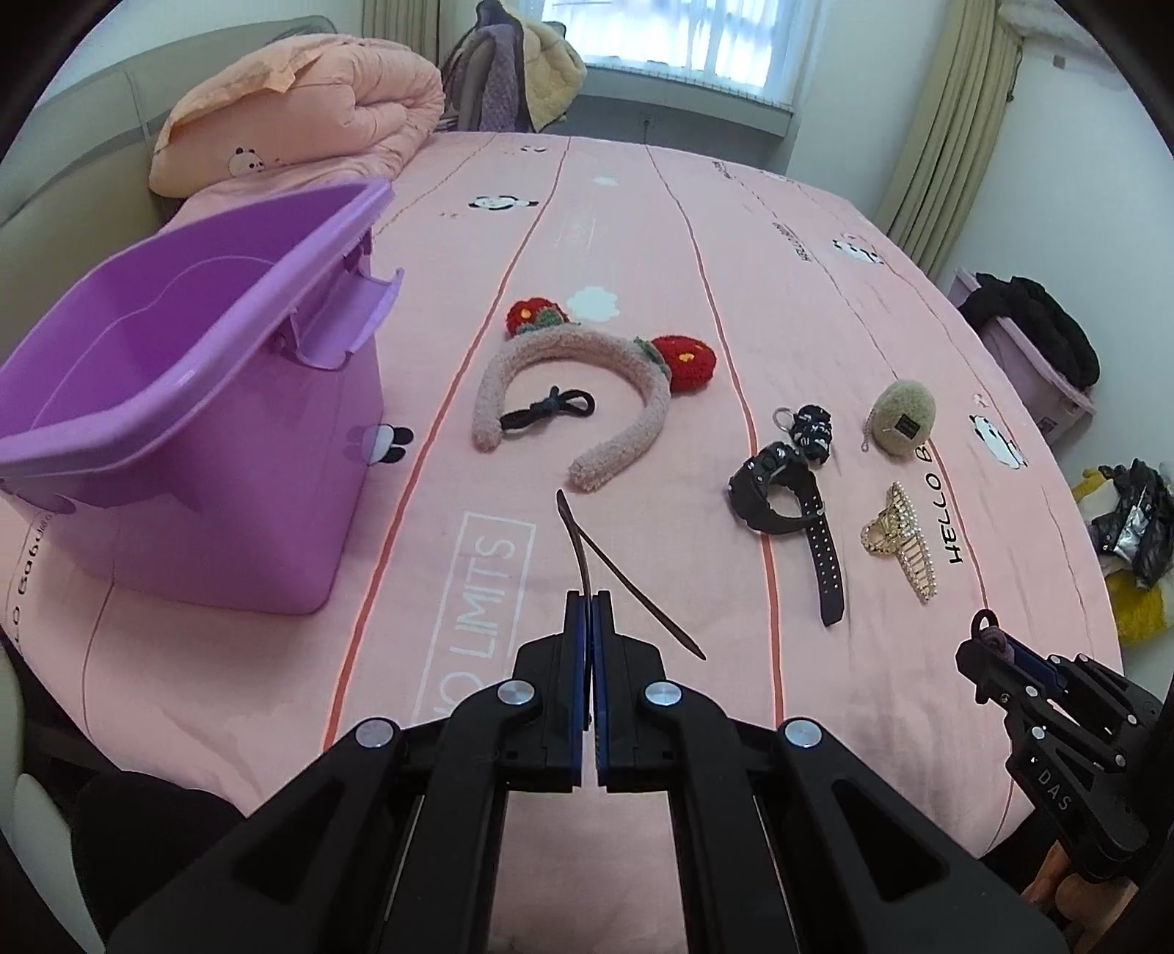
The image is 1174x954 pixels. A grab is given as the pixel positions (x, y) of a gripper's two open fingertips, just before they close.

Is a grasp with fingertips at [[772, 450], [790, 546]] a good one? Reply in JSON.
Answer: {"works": true}

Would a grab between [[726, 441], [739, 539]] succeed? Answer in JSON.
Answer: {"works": false, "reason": "slips"}

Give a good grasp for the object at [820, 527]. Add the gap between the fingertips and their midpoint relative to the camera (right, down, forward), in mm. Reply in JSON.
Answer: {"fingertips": [[754, 447], [767, 546]], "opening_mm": 90, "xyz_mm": [123, 1, 305]}

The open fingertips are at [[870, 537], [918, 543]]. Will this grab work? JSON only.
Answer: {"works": true}

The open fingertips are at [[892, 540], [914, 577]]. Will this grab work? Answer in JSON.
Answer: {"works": false, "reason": "too_narrow"}

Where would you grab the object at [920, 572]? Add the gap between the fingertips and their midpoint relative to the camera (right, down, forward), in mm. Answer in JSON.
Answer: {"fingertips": [[876, 514], [929, 605]], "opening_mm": 90, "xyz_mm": [253, 54, 294]}

